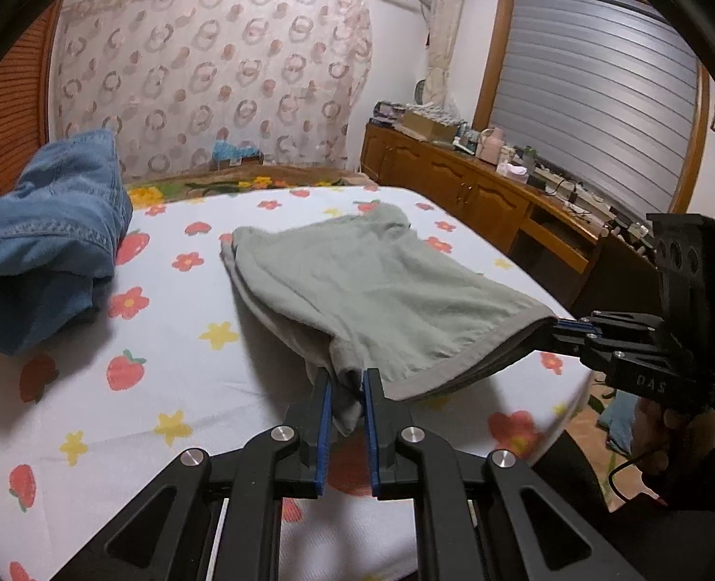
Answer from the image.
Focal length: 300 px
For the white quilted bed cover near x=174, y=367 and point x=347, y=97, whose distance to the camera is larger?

Point x=347, y=97, I'd say.

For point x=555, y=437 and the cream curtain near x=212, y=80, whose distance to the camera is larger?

The cream curtain near x=212, y=80, I'd say.

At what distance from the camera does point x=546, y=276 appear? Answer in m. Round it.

That's 1.28m.

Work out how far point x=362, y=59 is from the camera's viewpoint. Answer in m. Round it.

Point x=362, y=59 sits about 1.70m away.

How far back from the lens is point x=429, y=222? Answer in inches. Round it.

It's about 18in away.

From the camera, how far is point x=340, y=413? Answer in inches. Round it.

5in from the camera.

